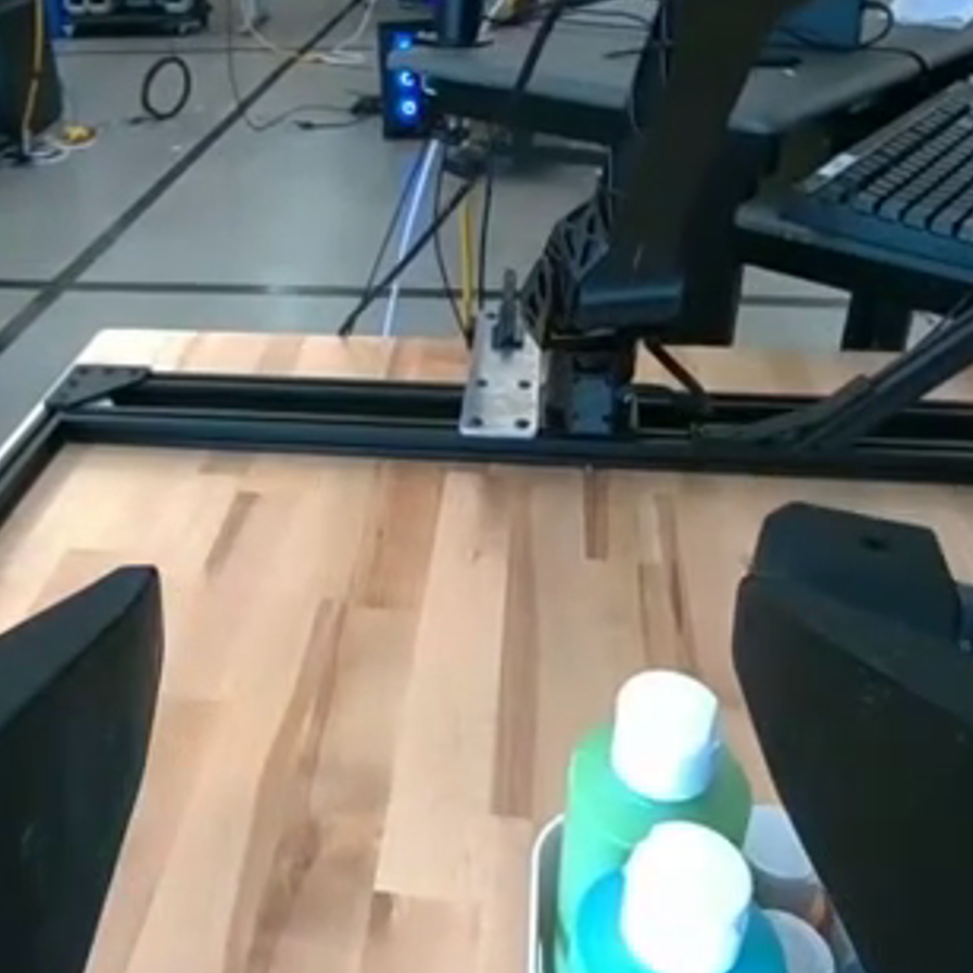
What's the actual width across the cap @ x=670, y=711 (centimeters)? Somewhere near 2.6 cm.
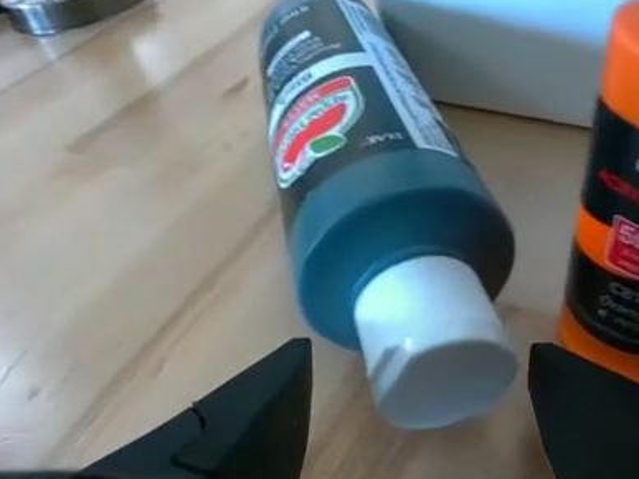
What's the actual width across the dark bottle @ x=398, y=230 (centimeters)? Somewhere near 4.2 cm.
